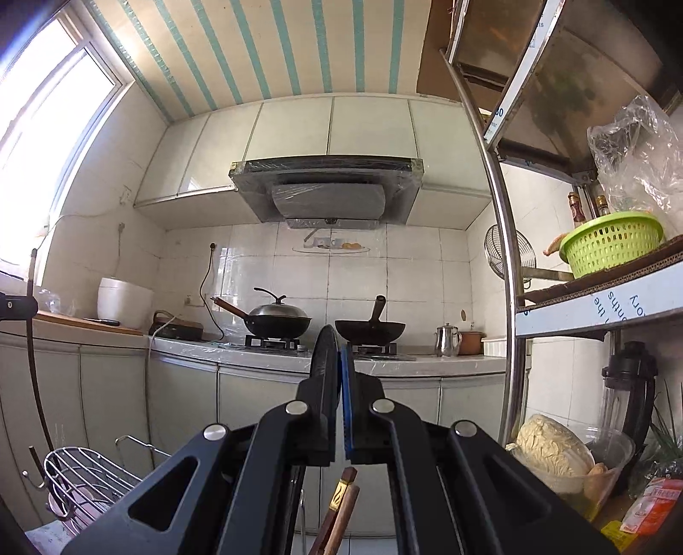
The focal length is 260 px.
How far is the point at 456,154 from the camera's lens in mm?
1150

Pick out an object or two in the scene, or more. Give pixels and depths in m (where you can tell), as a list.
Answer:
- wire rack (81,474)
- black spoon (325,363): 0.115 m

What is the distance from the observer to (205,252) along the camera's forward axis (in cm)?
156.2

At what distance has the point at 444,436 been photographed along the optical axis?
72 millimetres

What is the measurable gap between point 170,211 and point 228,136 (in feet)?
1.93

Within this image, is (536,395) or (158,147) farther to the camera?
(158,147)

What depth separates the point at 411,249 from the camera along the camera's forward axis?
58.49 inches

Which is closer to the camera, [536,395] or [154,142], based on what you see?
[536,395]

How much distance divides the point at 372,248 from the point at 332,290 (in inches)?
13.35

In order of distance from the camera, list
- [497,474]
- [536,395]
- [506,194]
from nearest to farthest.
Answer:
[497,474] → [506,194] → [536,395]

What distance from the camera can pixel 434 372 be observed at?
2.630 ft

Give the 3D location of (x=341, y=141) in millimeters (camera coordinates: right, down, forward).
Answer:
(6, -767, 1199)

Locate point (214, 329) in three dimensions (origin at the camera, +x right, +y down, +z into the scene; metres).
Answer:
(-0.753, 0.234, 1.448)

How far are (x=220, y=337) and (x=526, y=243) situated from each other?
1.53 meters

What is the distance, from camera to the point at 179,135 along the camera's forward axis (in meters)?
1.33

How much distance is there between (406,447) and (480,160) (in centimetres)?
149.8

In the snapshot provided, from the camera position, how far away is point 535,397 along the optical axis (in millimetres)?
710

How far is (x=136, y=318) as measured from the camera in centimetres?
97.1
